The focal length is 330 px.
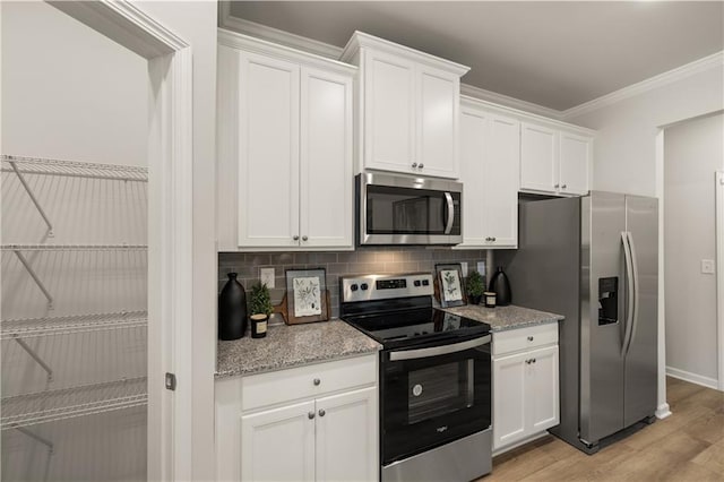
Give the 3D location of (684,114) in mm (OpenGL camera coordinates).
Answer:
(2477, 967, -2506)

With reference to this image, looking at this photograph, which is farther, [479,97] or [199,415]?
[479,97]

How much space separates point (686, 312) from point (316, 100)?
13.8 ft

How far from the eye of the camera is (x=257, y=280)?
203 centimetres

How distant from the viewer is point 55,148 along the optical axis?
1.58m

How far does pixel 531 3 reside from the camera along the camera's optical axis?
72.1 inches

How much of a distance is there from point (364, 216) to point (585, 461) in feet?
7.03

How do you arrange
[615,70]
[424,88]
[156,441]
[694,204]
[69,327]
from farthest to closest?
[694,204]
[615,70]
[424,88]
[69,327]
[156,441]

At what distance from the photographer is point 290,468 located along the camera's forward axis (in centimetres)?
147

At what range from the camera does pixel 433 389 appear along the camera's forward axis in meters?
1.81

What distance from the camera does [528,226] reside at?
2578 mm

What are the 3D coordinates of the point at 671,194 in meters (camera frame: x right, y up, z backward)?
(3.27, 0.50, -3.46)

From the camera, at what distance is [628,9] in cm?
188

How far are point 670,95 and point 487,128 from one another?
1.54 metres

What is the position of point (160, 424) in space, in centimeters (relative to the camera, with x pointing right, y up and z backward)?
(-78, -71, -126)

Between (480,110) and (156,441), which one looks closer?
(156,441)

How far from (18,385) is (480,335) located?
2.33 m

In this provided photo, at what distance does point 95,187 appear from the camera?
5.47ft

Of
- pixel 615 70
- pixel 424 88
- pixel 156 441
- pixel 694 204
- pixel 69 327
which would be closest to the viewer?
pixel 156 441

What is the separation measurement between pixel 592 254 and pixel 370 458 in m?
1.86

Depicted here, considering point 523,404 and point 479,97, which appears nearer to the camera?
point 523,404

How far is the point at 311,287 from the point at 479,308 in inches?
53.1

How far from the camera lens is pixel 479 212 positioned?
96.5 inches
